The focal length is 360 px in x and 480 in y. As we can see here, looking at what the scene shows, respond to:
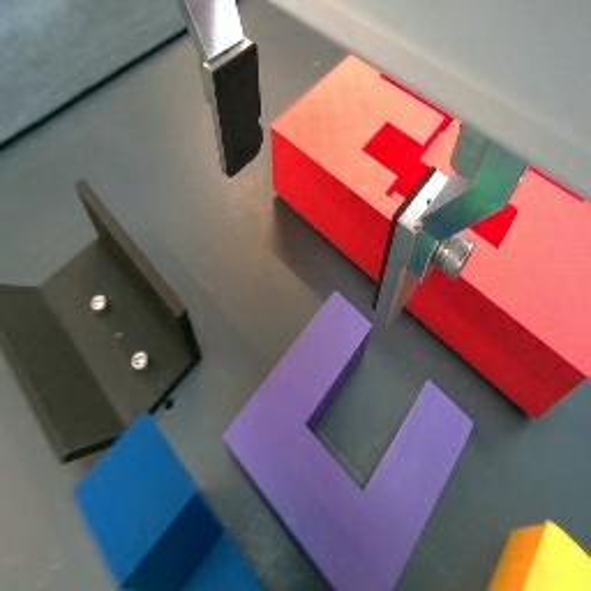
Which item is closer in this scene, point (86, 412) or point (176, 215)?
point (86, 412)

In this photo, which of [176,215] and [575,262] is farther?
[176,215]

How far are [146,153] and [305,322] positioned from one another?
201 mm

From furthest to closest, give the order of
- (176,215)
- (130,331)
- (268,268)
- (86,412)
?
(176,215) > (268,268) > (130,331) > (86,412)

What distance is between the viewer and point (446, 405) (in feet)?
0.67

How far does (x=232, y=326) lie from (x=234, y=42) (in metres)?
0.15

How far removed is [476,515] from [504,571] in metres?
0.03

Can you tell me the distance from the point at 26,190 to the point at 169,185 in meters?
0.13

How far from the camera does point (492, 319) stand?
0.690 feet

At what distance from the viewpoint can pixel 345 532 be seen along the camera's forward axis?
0.18m

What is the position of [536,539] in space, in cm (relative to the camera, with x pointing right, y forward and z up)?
(12.0, 17.4, -8.9)

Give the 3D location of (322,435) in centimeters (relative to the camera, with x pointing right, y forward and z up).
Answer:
(2.1, 22.6, -6.6)

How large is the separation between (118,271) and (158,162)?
9.9 cm

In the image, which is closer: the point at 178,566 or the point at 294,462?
the point at 178,566

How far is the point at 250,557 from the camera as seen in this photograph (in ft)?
0.65

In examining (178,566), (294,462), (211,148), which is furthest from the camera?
(211,148)

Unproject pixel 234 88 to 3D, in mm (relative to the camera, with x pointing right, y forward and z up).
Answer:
(-24, 157, 68)

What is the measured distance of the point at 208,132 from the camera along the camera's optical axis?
13.81 inches

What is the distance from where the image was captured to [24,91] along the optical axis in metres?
0.34

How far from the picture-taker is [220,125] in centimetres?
16.2

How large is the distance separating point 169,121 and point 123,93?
6.6 cm

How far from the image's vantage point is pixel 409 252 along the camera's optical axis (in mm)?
110

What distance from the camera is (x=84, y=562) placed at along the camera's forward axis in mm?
196
